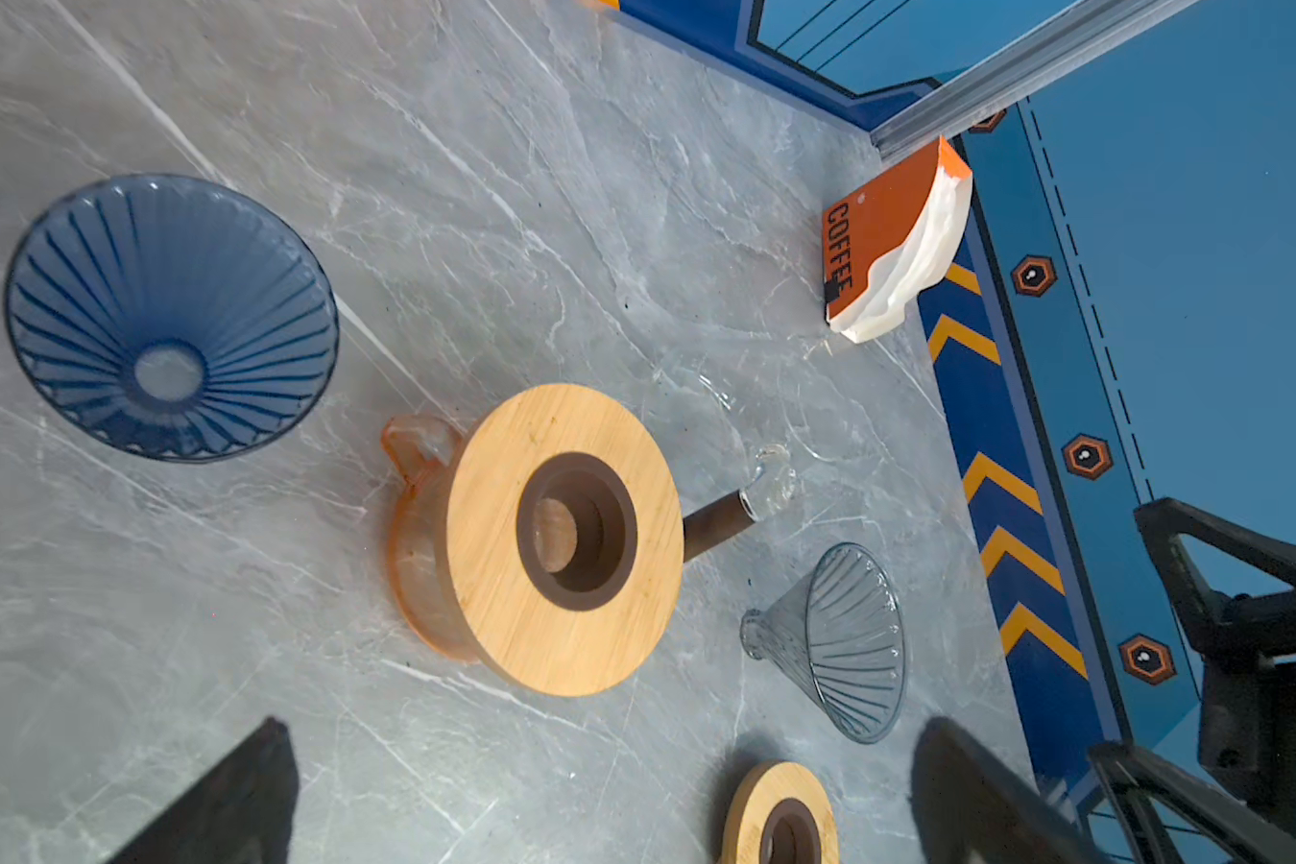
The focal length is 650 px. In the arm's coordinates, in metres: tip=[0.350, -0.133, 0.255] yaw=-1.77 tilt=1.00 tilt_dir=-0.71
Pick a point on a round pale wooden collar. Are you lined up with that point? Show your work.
Round pale wooden collar: pixel (559, 650)
Going straight down, the gripper lands at: (256, 690)
Error right in the image ≈ 0.086 m
Error up in the image ≈ 0.013 m
Image right, in the arm's axes = (cos(yaw), sin(yaw)) = (cos(-1.77), sin(-1.77)) = (-0.198, -0.980)
Image up, in the arm's axes = (-sin(yaw), cos(yaw)) = (0.980, -0.198)
Move = error right × image right + error up × image up = 0.086 × (-0.198, -0.980) + 0.013 × (0.980, -0.198) = (-0.004, -0.087) m
Target = tip + move = (0.350, -0.133) + (-0.004, -0.087) = (0.346, -0.220) m
Distance to move = √((-0.004)² + (-0.087)²) = 0.087 m
Lined up (within 0.02 m)? 0.087 ≥ 0.02, so no
